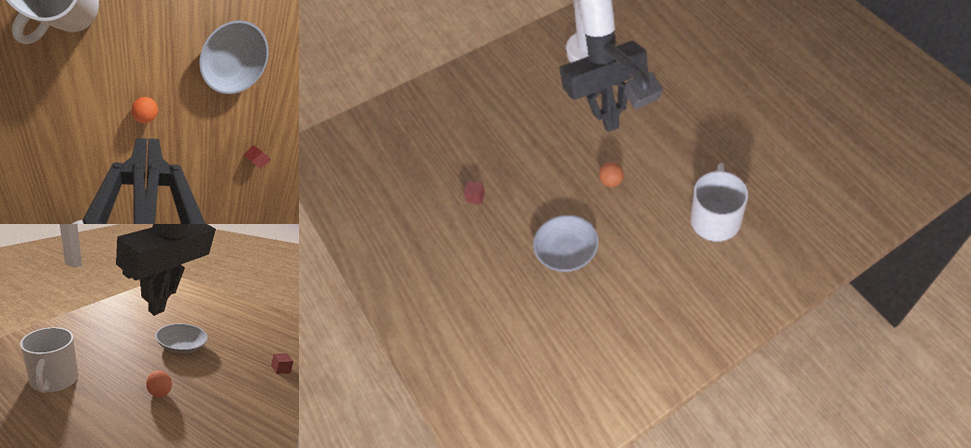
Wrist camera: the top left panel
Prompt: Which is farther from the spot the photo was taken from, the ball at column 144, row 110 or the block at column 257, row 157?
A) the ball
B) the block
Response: B)

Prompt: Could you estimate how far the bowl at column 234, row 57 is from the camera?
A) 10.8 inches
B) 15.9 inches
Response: A)

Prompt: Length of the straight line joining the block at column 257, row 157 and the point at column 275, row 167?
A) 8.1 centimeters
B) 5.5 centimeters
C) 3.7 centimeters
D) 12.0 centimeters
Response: A)

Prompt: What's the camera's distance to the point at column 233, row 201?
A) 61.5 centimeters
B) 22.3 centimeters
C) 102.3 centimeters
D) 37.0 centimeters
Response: D)

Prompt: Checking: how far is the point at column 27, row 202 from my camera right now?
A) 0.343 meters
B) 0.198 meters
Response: A)

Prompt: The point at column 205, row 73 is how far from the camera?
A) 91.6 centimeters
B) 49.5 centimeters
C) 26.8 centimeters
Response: C)

